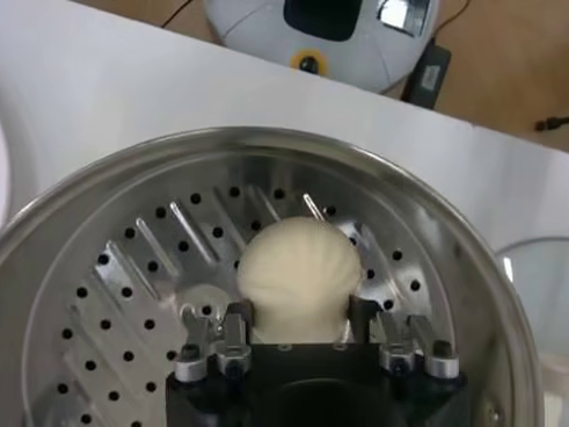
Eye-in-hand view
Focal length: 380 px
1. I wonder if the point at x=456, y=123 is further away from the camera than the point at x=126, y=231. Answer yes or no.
yes
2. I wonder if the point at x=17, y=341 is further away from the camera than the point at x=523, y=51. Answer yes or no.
no
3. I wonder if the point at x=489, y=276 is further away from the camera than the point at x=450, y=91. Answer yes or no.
no
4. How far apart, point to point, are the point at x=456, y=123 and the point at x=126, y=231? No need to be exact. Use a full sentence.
The distance of the point at x=456, y=123 from the point at x=126, y=231 is about 348 mm.
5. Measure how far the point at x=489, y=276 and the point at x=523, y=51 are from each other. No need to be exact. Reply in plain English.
Straight-line distance, the point at x=489, y=276 to the point at x=523, y=51: 1295 mm.
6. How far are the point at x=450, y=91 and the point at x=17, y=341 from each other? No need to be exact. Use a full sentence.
The point at x=450, y=91 and the point at x=17, y=341 are 1237 mm apart.
